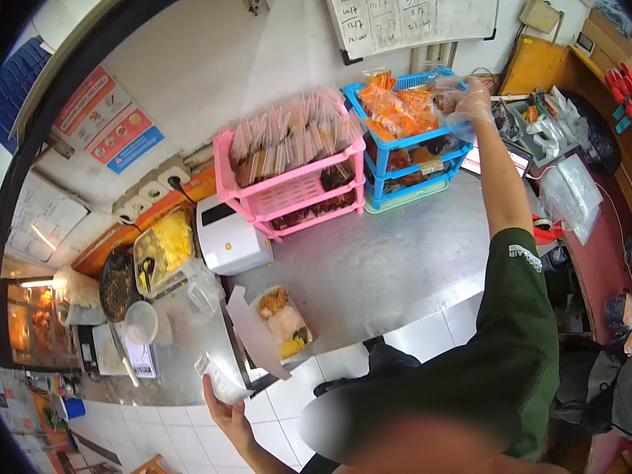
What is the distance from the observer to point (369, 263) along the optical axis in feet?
2.317

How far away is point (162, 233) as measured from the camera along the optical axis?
2.254 feet

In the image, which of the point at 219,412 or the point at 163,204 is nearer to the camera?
the point at 219,412

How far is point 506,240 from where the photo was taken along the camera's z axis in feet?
0.803

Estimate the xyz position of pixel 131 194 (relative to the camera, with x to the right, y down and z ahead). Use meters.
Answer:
(-0.564, -0.132, 0.575)

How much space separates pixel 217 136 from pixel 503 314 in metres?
0.627

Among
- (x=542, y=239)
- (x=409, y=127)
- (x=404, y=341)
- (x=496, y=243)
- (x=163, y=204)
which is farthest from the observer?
(x=404, y=341)

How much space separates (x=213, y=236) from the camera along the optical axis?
0.633 m

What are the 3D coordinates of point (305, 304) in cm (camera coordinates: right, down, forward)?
(-3.3, 19.8, 69.3)

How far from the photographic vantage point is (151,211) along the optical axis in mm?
771

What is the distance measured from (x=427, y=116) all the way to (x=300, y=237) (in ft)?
1.676

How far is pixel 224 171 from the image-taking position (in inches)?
19.38

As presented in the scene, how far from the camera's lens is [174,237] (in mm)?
687

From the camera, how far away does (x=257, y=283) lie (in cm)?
74.5

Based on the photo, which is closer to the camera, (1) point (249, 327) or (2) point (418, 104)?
(2) point (418, 104)

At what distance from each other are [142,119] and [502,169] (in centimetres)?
72.0

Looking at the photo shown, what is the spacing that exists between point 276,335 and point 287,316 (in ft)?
0.254

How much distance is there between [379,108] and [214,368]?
1.964 feet

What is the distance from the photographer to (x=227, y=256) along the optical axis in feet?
2.066

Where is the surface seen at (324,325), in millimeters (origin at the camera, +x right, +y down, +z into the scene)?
(23, 248, 650)

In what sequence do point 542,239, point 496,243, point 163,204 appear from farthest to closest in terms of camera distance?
point 163,204 > point 542,239 > point 496,243

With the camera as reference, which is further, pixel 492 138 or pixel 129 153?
pixel 129 153

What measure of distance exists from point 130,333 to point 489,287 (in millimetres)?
1034
